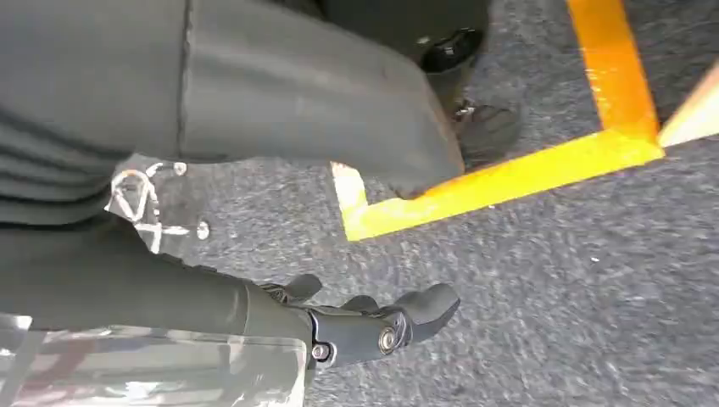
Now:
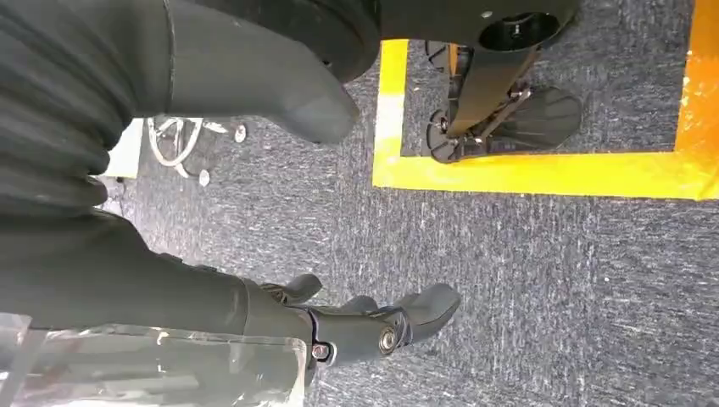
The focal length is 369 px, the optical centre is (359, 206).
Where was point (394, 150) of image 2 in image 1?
[360, 201]
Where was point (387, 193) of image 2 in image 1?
[365, 244]
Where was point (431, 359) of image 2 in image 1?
[461, 397]
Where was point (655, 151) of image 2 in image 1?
[589, 134]
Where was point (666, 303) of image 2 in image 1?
[655, 263]
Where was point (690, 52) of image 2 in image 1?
[584, 48]
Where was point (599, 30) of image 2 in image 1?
[506, 51]
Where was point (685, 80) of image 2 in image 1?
[588, 71]
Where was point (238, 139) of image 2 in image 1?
[202, 236]
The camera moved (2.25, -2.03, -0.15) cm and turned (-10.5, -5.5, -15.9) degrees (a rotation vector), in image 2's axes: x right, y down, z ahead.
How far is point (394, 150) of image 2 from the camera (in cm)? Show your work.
Same point in image 1: (360, 201)
Lens distortion: small
With the camera's turn undone = (360, 201) rotated by (10.5, 5.5, 15.9) degrees = (406, 139)
Parallax in x = 406 − 394 = 12 px
Pixels from centre = 406 − 359 = 47 px
Depth = (focal length × move right − pixels from centre × move ahead) / parallax = (369 × 2.25 − 47 × (-0.15)) / 12 = (830.25 − (-7.05)) / 12 = 837.3 / 12 = 69.8 cm
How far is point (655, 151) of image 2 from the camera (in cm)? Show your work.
Same point in image 1: (589, 134)
Lens distortion: small
With the camera's turn undone = (589, 134) rotated by (10.5, 5.5, 15.9) degrees = (674, 134)
Parallax in x = 674 − 655 = 19 px
Pixels from centre = 674 − 359 = 315 px
Depth = (focal length × move right − pixels from centre × move ahead) / parallax = (369 × 2.25 − 315 × (-0.15)) / 19 = (830.25 − (-47.25)) / 19 = 877.5 / 19 = 46.2 cm
